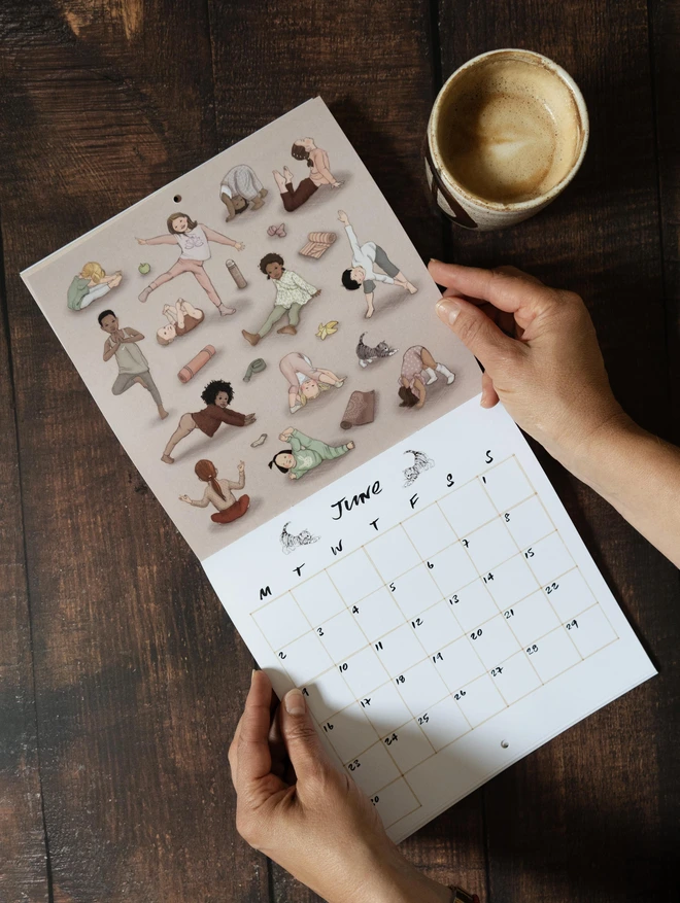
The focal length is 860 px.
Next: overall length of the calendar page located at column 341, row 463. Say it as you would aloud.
forty centimetres
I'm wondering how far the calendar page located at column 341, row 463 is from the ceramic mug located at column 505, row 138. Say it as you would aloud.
twenty-one centimetres
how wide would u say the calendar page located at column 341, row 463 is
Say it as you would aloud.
twenty-three centimetres
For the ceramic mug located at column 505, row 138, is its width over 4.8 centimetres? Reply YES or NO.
YES
